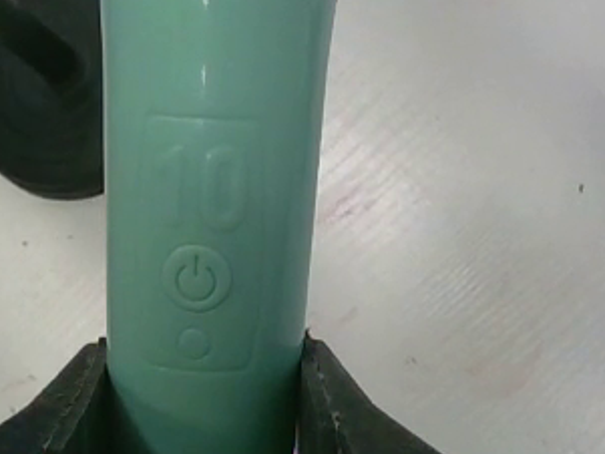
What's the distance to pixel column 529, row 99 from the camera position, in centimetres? Pixel column 529, row 99 sits about 30.6 centimetres away.
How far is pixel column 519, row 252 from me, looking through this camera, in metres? The depth is 0.293 metres.
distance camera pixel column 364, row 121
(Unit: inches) 12.6 inches from the camera.
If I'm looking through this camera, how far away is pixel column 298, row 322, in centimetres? 12.4 centimetres from the camera.
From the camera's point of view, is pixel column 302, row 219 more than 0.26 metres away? no
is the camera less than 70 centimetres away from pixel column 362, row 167 yes
